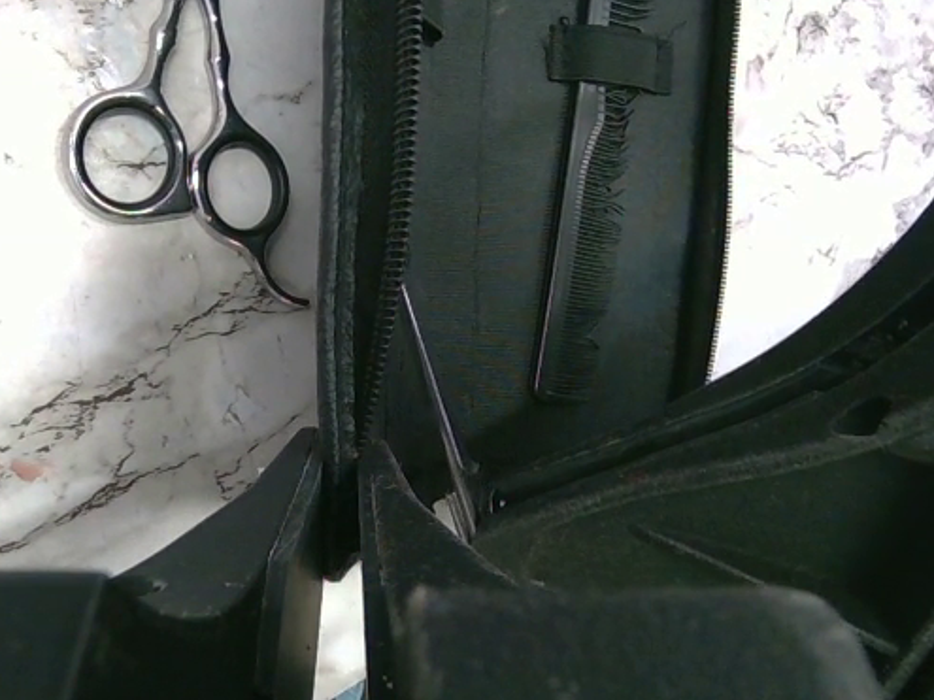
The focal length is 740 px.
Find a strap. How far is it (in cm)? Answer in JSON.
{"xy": [610, 55], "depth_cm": 22.3}
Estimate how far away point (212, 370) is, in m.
0.176
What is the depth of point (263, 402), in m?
0.184
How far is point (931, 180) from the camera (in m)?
0.385
